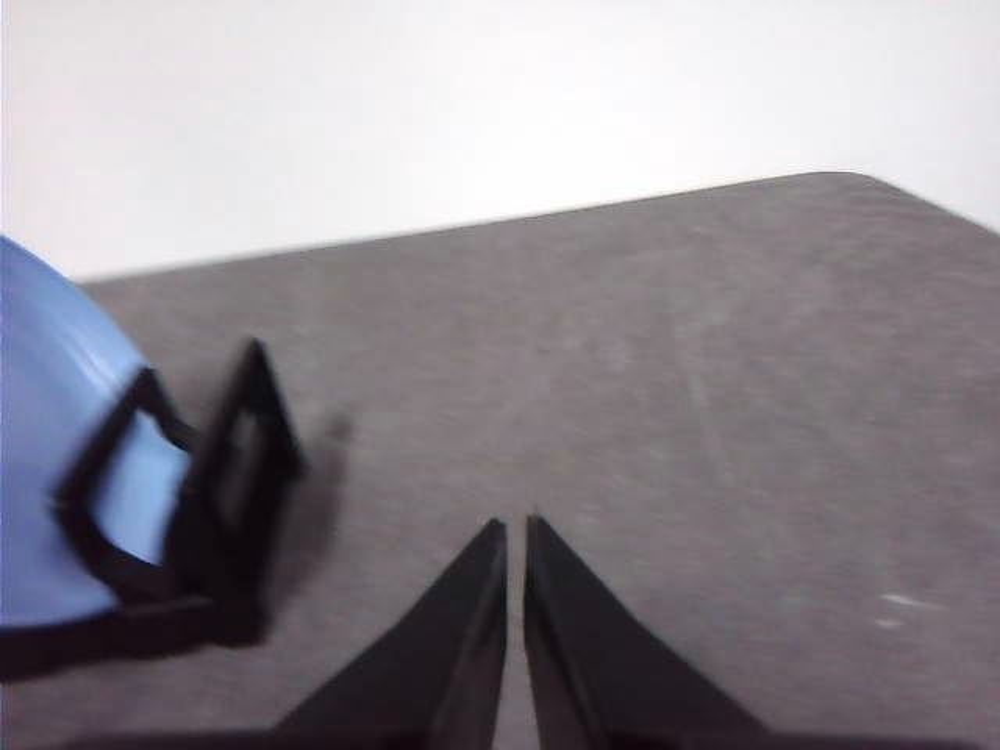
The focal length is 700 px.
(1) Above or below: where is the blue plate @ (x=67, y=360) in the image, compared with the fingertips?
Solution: above
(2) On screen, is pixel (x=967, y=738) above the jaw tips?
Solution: no
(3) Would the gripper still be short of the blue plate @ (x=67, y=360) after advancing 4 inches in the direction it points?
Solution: yes
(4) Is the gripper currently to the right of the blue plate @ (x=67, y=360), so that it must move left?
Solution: yes
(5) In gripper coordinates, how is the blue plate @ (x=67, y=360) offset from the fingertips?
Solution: left: 8.5 inches / down: 1.8 inches / forward: 8.5 inches
